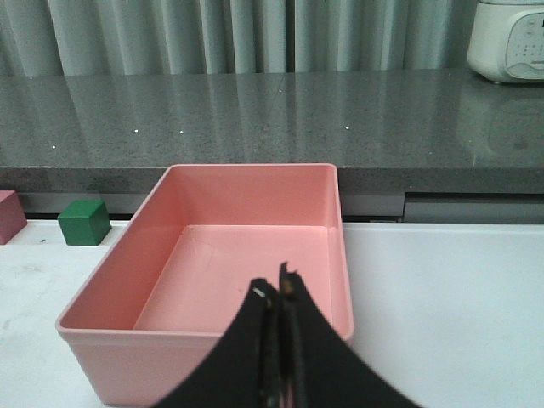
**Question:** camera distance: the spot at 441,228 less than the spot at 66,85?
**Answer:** yes

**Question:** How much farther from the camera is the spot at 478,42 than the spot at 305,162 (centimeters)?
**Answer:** The spot at 478,42 is 31.3 cm farther back.

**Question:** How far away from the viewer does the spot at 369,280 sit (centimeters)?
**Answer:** I'd say 51.9 cm.

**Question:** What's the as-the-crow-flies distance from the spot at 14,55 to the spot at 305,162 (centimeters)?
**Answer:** Roughly 106.9 cm in a straight line.

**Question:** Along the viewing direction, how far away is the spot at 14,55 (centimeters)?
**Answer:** 123.6 cm or so.

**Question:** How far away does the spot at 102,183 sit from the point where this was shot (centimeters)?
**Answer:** Looks like 63.9 cm.

